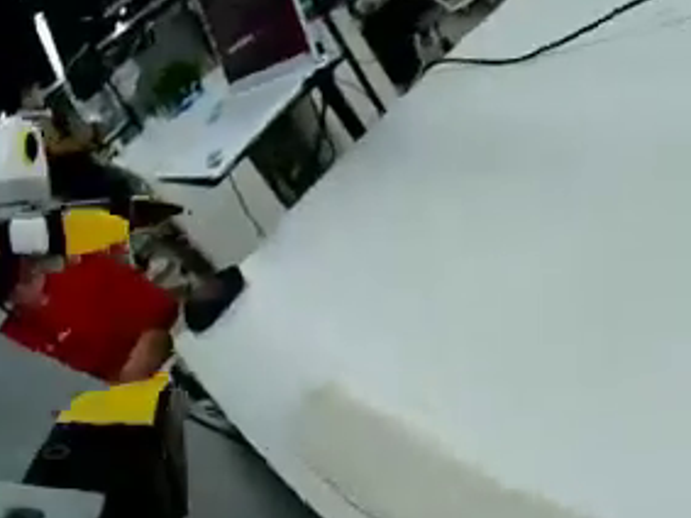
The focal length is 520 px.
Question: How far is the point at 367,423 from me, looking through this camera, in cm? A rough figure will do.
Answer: That's 36 cm.

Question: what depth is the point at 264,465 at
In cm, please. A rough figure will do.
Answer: That's 42 cm.

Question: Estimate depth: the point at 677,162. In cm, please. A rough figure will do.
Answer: It's about 33 cm away.

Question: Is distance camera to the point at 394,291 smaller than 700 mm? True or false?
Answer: True.

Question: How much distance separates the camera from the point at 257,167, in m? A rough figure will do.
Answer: 2.31 m or so.

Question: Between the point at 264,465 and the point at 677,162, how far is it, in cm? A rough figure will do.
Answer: 42 cm or so.

